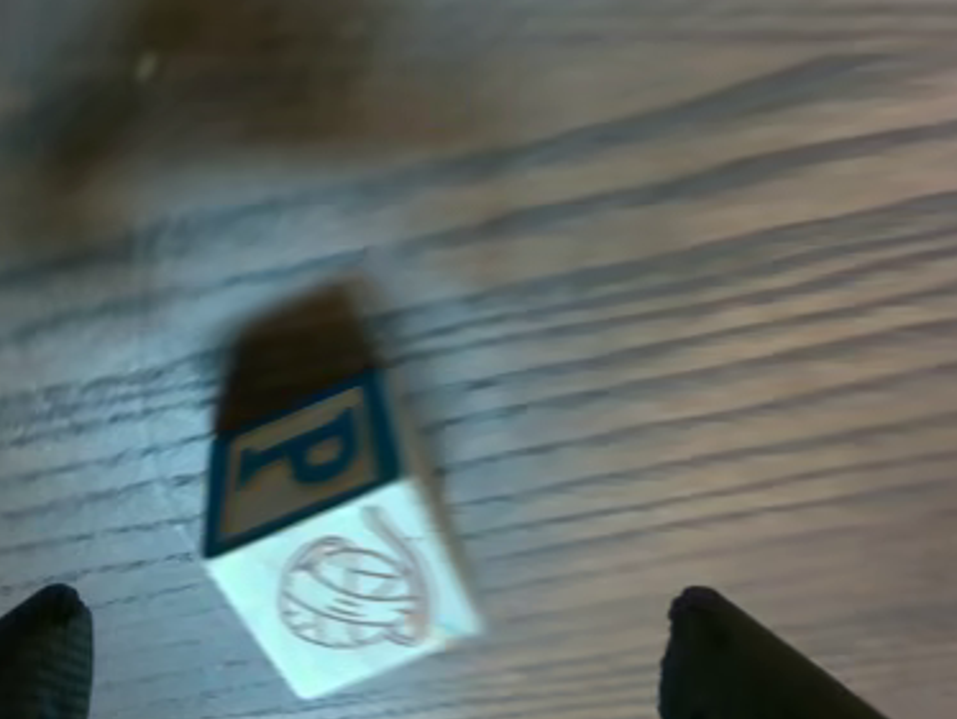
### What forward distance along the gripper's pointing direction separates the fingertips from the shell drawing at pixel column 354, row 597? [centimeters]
1.3 centimeters.

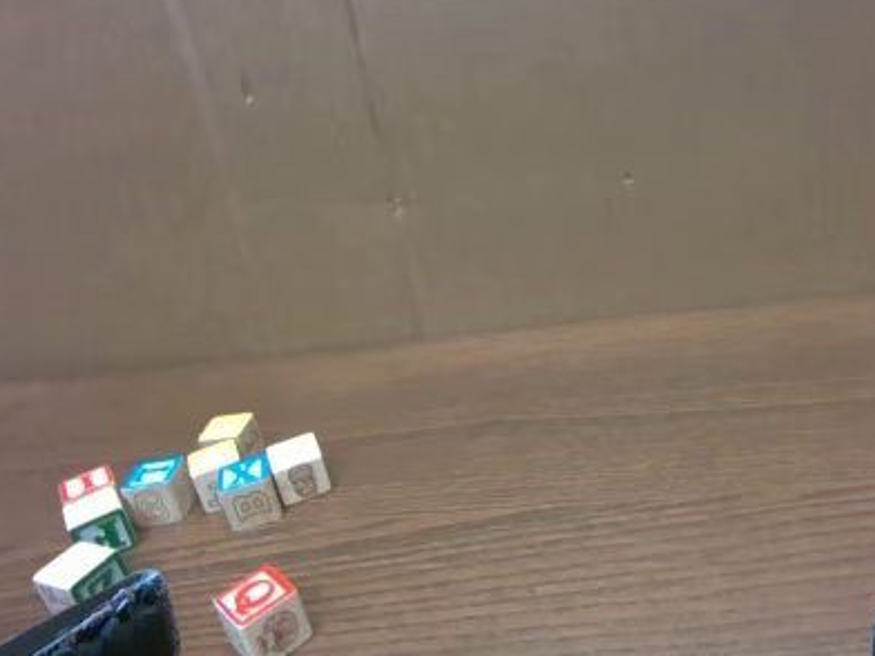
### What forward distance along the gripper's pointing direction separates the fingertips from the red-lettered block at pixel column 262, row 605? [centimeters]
18.1 centimeters.

